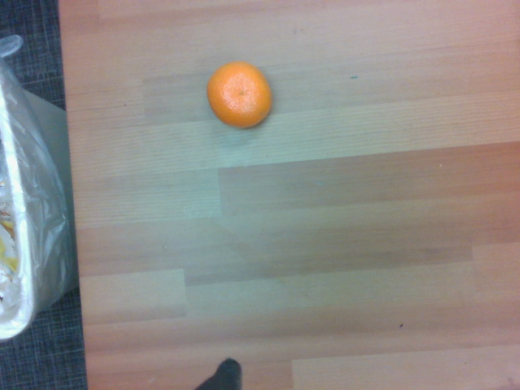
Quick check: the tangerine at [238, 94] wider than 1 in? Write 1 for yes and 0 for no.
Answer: 1
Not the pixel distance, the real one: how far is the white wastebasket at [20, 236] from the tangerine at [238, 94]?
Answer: The distance is about 8.5 in.
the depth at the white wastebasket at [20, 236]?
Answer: 16.2 in, roughly.
